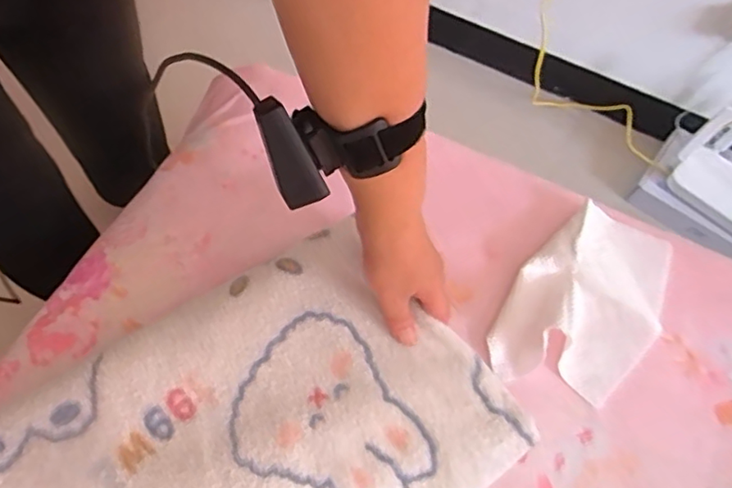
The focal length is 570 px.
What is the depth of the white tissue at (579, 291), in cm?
51.3
